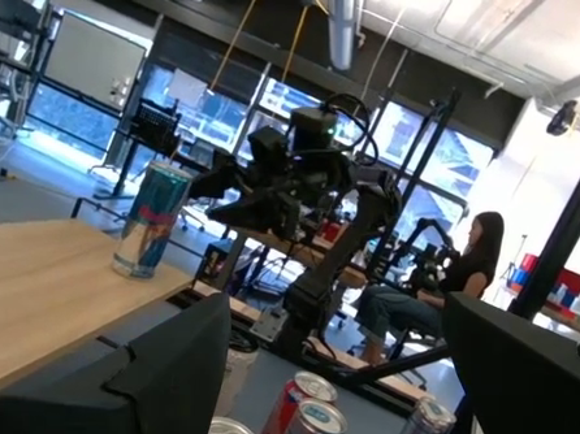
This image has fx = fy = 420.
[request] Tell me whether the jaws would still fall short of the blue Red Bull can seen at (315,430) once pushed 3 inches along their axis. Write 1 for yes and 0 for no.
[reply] 1
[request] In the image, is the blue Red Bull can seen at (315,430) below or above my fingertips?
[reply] Below
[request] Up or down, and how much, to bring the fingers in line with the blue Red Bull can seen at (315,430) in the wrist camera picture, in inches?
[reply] Down 10.1 inches
